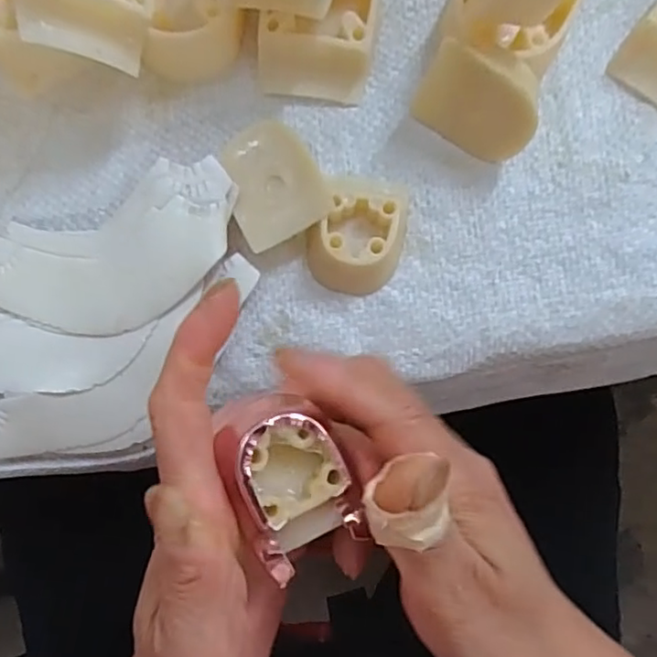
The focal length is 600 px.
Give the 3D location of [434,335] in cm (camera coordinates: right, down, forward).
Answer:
(4.2, 0.5, 26.3)

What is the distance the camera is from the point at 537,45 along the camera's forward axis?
262 millimetres

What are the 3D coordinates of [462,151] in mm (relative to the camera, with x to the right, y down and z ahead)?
(53, -70, 274)

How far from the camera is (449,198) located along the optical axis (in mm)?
272

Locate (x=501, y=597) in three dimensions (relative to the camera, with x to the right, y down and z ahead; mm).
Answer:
(50, 78, 171)

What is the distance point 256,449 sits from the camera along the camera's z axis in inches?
6.72

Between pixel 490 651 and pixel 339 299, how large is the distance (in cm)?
14.7

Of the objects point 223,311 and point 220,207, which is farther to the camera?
point 220,207

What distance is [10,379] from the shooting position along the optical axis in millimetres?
242

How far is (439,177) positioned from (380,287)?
0.051 metres

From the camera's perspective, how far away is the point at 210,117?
27.6 cm

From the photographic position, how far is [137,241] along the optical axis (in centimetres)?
24.4

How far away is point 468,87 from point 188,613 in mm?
213

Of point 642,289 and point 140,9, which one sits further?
point 642,289

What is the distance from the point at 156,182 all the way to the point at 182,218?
0.017 meters

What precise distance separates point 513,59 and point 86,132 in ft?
0.573

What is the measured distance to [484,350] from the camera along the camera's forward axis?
0.860ft

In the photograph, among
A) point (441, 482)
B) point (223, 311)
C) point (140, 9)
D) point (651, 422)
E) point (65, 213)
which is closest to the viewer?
point (441, 482)

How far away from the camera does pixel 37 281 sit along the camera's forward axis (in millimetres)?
250

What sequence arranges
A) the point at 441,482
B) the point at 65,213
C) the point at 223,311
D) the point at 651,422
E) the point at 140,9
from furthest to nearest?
the point at 651,422, the point at 65,213, the point at 140,9, the point at 223,311, the point at 441,482

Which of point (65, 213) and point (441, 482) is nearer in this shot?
point (441, 482)

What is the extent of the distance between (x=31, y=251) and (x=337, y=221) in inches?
5.10

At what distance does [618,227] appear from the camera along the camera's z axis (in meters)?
0.272
